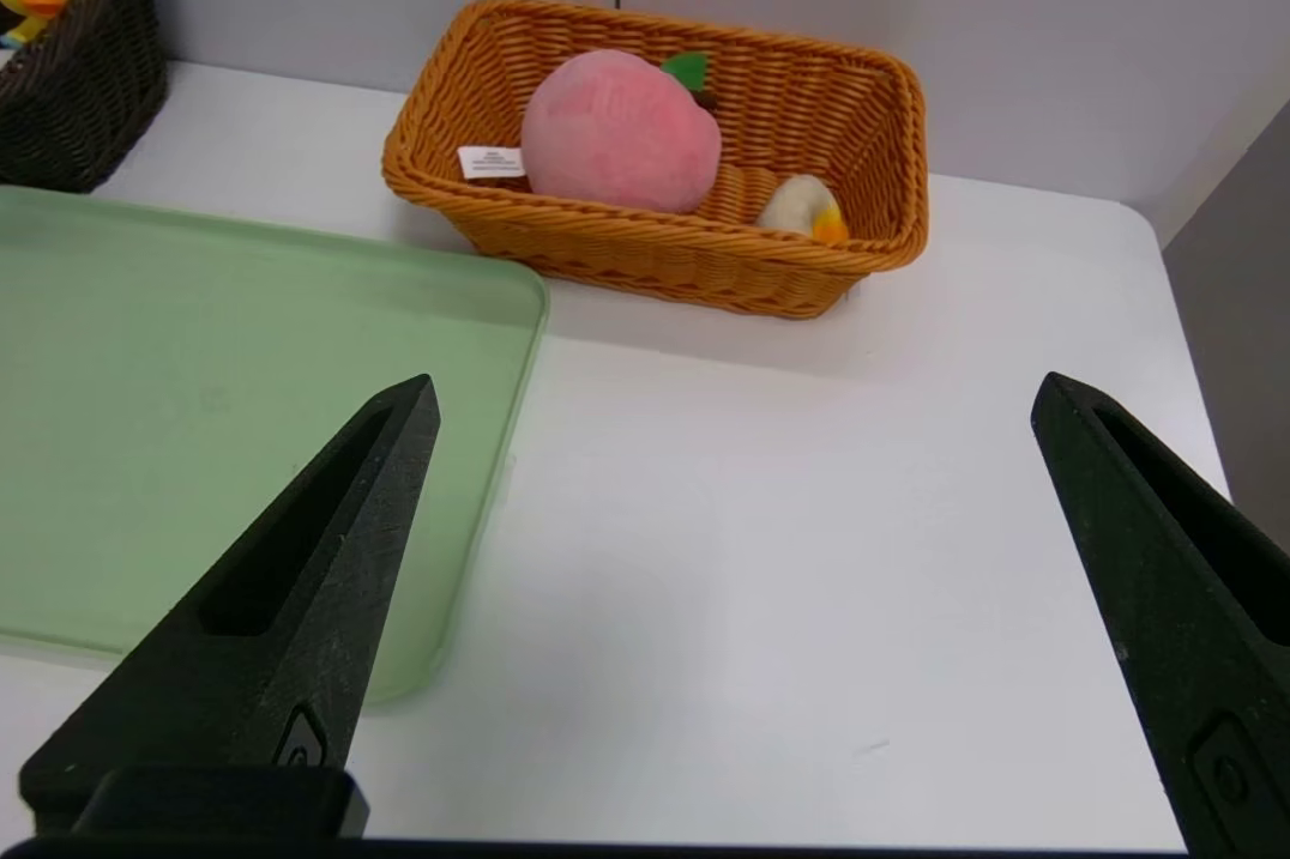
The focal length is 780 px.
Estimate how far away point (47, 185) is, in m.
0.496
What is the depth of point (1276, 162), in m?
0.661
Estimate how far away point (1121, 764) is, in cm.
35.4
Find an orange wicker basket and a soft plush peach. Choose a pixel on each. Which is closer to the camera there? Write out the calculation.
Orange wicker basket: at (821, 108), depth ≈ 51.8 cm
Soft plush peach: at (619, 135), depth ≈ 43.4 cm
Compare the depths: 43.4 < 51.8
Answer: soft plush peach
